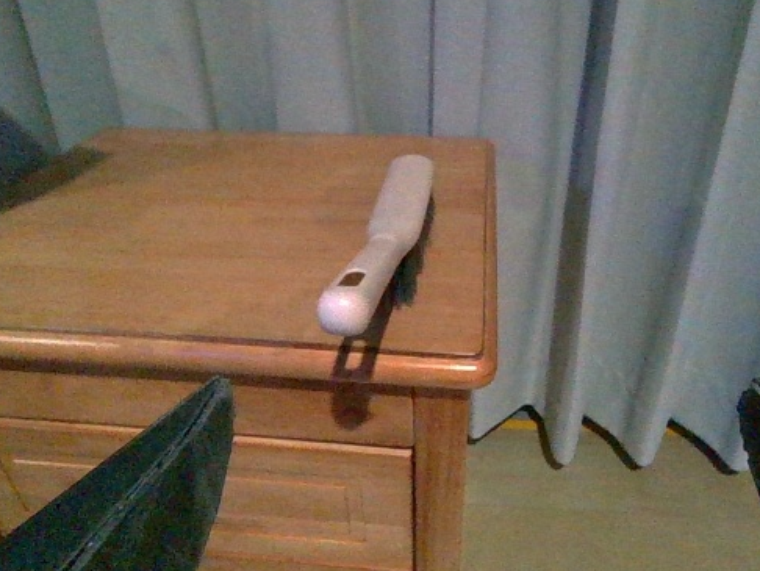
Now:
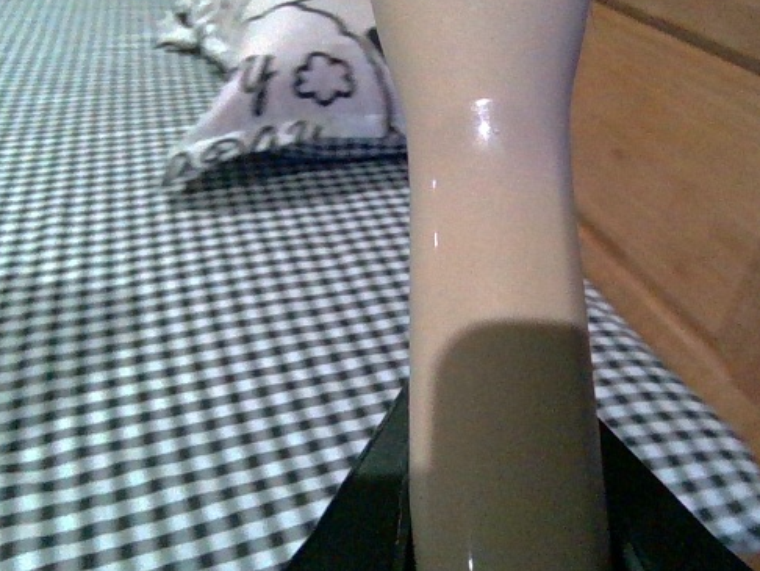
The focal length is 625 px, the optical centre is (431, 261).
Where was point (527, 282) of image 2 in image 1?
moved
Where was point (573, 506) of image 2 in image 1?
on the gripper
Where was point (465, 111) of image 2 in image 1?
moved
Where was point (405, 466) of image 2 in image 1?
on the gripper
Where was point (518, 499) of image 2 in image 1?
moved
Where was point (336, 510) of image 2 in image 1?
on the gripper
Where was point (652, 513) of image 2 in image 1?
on the gripper
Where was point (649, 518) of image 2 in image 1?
on the gripper
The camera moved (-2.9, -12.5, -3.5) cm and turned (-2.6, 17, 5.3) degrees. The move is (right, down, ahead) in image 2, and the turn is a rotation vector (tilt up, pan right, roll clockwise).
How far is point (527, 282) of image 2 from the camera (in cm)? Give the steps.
Match in image 1: it moved, so can't triangulate
Depth ≈ 7.7 cm
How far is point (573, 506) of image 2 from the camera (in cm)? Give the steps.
Match in image 1: it moves with the camera, so can't triangulate
Depth ≈ 6.8 cm
